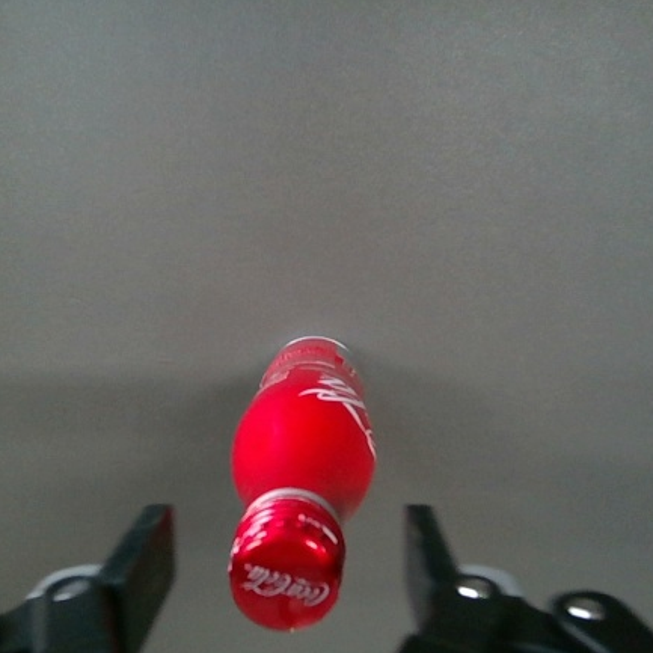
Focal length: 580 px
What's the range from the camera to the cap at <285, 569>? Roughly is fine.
0.13 meters.

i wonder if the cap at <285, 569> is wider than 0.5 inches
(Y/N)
Y.

